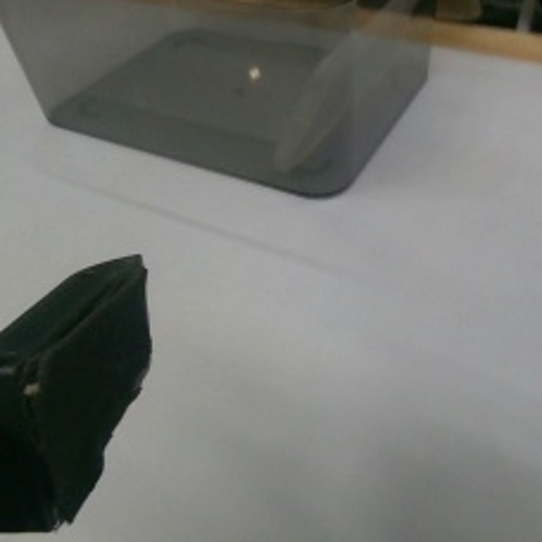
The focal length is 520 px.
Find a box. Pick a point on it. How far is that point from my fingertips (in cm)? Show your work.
Where the fingertips would meet: at (353, 286), depth ≈ 11.2 cm
Box: at (246, 72), depth ≈ 23.8 cm
Forward = object depth − fingertip depth = 23.8 − 11.2 = 12.6 cm
Right of the fingertips ≈ -4.0 cm
Down from the fingertips ≈ -9.1 cm
Total distance = √(forward² + right² + down²) = √(12.6² + (-4.0)² + (-9.1)²) = 16.0 cm
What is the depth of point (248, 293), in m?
0.233
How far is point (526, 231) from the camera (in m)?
0.251
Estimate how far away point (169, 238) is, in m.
0.260
